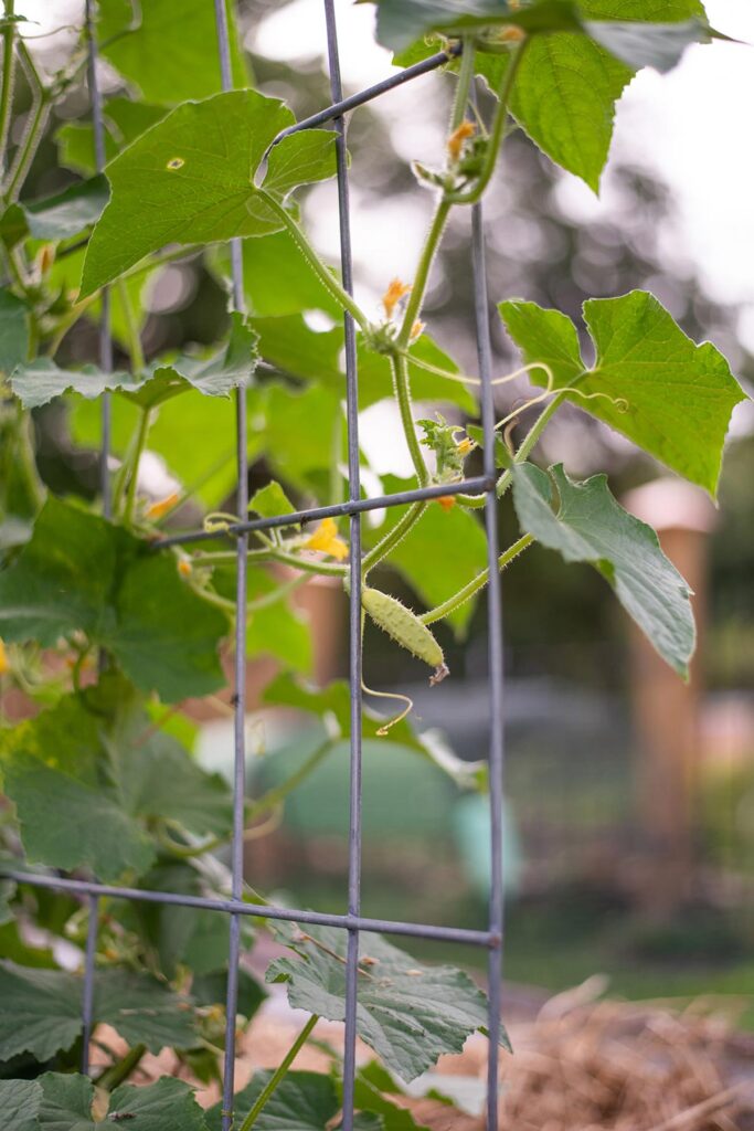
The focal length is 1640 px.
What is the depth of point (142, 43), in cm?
96.1
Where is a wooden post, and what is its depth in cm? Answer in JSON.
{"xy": [670, 706], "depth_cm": 338.6}
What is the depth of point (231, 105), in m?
0.692
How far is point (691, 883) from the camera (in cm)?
322.6
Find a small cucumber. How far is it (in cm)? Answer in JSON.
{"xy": [405, 629], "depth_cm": 67.2}
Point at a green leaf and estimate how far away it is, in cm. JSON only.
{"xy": [201, 181], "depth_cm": 71.6}
